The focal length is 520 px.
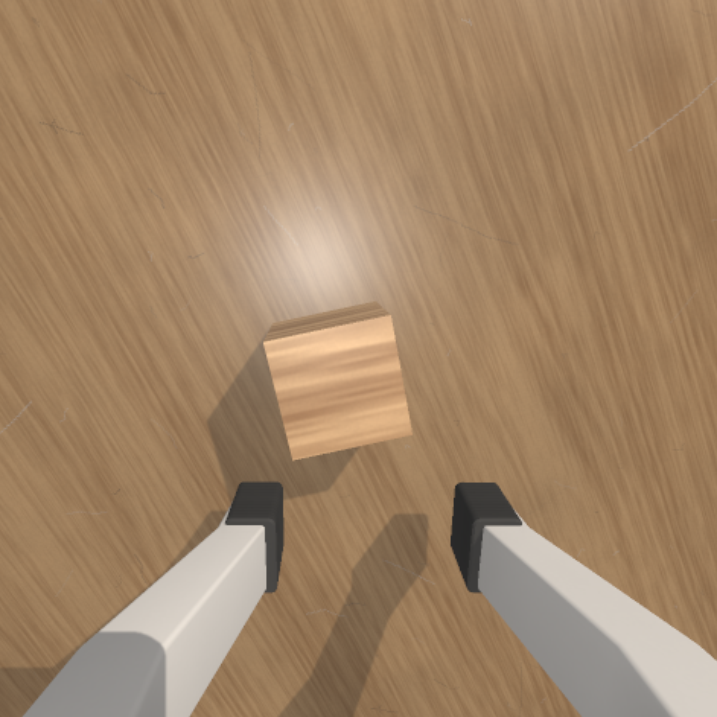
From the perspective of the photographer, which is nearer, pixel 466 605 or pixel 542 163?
pixel 542 163

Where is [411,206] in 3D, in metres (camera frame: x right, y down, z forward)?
(0.014, -0.039, 0.136)

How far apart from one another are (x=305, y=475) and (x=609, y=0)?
144 millimetres

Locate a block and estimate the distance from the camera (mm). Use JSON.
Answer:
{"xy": [338, 379], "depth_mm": 115}

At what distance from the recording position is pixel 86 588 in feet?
0.496

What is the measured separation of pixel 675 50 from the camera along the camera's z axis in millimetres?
134

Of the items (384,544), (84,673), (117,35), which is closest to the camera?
(84,673)

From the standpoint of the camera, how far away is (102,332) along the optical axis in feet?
0.446

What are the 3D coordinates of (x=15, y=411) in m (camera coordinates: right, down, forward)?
(-0.094, 0.015, 0.138)

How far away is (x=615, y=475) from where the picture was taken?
158 mm

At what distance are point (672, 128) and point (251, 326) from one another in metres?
0.120

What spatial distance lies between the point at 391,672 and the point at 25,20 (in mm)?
207

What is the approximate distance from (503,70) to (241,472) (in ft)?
0.413

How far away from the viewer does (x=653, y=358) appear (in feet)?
0.495

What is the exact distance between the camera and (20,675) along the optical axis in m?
0.156

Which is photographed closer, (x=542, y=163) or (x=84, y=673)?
(x=84, y=673)

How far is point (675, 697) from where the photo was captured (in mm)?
70

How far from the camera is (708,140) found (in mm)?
139
